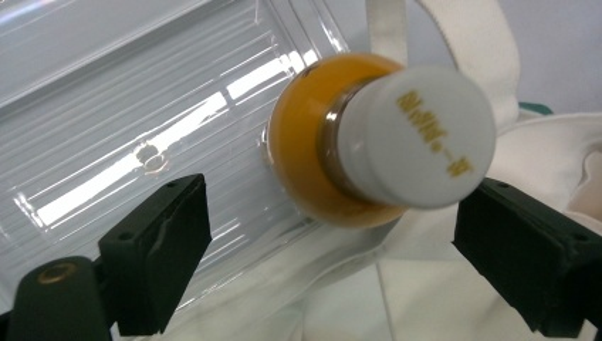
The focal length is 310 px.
Input: In this picture, how far from the camera is the point at column 575, row 169? Give it in cm.
Output: 20.5 cm
Input: Please identify which of the point at column 104, row 181 and the point at column 190, row 306 is nearest the camera.
Output: The point at column 190, row 306
Input: Depth estimate for the point at column 249, row 225, please. Give it in cm.
Output: 22.5 cm
Input: Let me know the depth of the point at column 514, row 320. Give it in cm.
Output: 26.0 cm
Input: Report the depth value at the point at column 208, row 283. Give it in cm.
Output: 17.2 cm
Input: Distance, the point at column 514, row 320 to the point at column 104, row 181? Give it in cm.
Output: 34.1 cm
